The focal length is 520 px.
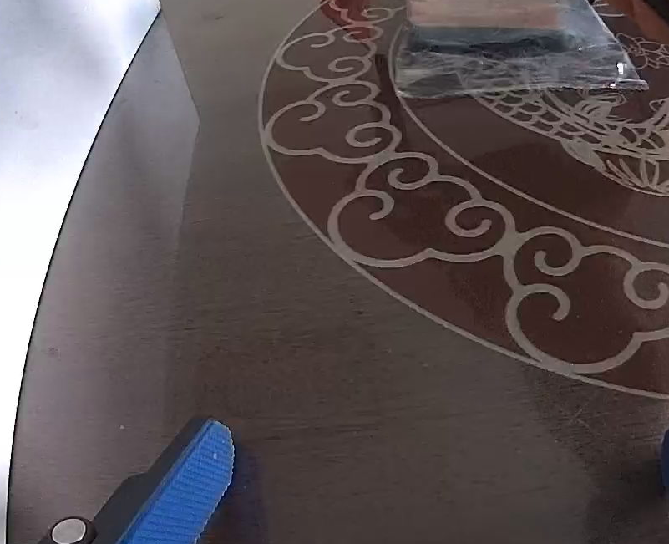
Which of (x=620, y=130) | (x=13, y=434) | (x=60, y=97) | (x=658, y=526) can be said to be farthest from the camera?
(x=60, y=97)

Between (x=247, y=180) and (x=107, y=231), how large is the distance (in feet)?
0.185

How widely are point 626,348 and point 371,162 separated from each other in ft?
0.334

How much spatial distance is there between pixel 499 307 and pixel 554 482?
0.161 ft

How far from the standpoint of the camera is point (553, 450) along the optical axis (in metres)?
0.106

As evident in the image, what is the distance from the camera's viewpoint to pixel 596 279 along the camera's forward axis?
0.427 feet

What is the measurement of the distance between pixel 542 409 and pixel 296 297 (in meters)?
0.072

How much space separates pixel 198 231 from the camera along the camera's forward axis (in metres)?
0.168

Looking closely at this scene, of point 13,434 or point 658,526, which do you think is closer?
point 658,526

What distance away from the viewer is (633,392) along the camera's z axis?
0.358ft

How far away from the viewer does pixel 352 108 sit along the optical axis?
0.633ft

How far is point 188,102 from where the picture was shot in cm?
21.9

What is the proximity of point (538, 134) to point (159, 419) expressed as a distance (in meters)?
0.154

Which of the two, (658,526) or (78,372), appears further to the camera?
(78,372)

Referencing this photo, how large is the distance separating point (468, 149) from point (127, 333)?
0.415ft

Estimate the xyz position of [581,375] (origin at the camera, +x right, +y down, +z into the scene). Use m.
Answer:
(0.060, 0.026, 0.115)

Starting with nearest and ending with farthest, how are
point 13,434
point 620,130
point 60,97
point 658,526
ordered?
point 658,526 → point 13,434 → point 620,130 → point 60,97

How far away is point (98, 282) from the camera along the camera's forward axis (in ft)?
0.535

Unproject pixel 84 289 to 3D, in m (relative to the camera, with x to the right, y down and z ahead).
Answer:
(-0.087, 0.006, 0.163)

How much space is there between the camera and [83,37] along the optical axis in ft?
0.667

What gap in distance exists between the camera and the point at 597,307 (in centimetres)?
12.5

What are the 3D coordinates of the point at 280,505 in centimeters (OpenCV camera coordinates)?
(-1.5, 5.4, 11.2)
